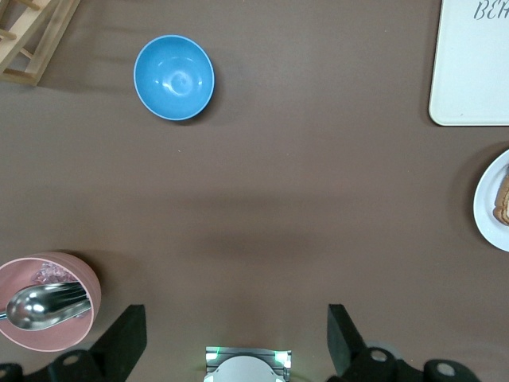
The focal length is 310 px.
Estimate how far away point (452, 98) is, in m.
0.556
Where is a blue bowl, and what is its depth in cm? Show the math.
Location: (173, 72)
Opposite edges: (174, 35), (174, 119)
Span in the image = 119 - 35 = 84 px
Actual span ~ 13.4 cm
Distance = focal length * actual span / span in the image = 310 * 13.4 / 84 = 49.5 cm
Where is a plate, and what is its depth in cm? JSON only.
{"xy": [495, 232], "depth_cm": 60.7}
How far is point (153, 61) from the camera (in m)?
0.517
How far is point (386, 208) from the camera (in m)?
0.608
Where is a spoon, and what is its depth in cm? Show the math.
Location: (40, 306)
Opposite edges: (36, 285), (50, 326)
Span in the image = sqrt((50 - 36)**2 + (326 - 285)**2) = 43 px
Actual span ~ 8.6 cm
Distance = focal length * actual span / span in the image = 310 * 8.6 / 43 = 62.0 cm
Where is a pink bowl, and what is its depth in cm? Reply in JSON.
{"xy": [62, 336], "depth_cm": 60.9}
